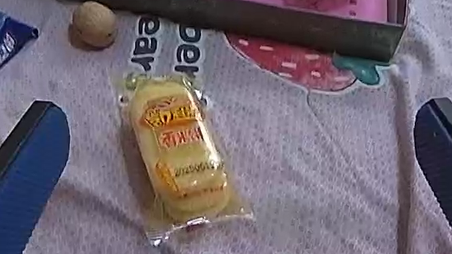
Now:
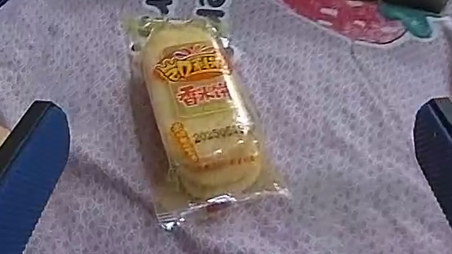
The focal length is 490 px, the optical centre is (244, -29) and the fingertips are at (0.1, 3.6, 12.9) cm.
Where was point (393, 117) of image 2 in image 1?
[342, 153]
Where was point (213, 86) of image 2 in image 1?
[189, 131]
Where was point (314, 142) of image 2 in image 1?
[275, 175]
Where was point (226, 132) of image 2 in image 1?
[199, 167]
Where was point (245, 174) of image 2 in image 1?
[216, 201]
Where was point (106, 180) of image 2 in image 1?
[103, 208]
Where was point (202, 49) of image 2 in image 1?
[179, 100]
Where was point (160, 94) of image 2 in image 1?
[146, 138]
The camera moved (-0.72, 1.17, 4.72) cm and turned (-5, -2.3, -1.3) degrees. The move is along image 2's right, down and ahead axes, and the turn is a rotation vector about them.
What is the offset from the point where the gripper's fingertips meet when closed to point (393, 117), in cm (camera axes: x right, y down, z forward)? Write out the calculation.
Same point in image 1: (342, 153)
Lens distortion: too large to triangulate
Depth by eye ≈ 22.0 cm
Right of the camera ≈ 7.1 cm
Down from the camera ≈ 7.0 cm
Offset = (right, down, depth) − fingertips = (7.1, 7.0, 22.0) − (0.1, 3.6, 12.9) = (7.0, 3.4, 9.1) cm
Between the fingers? no
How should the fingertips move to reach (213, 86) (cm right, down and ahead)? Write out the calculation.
Same point in image 1: (189, 131)
Lens distortion: small
Without the rotation = (189, 131) rotated by (5, 2.3, 1.3) degrees = (207, 83)
Shift in x = 207 − 213 = -6 px, too small to triangulate
Depth by eye ≈ 20.0 cm
Right of the camera = (x − centre x) × depth ÷ focal length = (213 − 244) × 20.0 ÷ 490 = -1.3 cm
Down from the camera = (y − centre y) × depth ÷ focal length = (86 − (-29)) × 20.0 ÷ 490 = 4.7 cm
Offset = (right, down, depth) − fingertips = (-1.3, 4.7, 20.0) − (0.1, 3.6, 12.9) = (-1.4, 1.1, 7.1) cm
Between the fingers? no
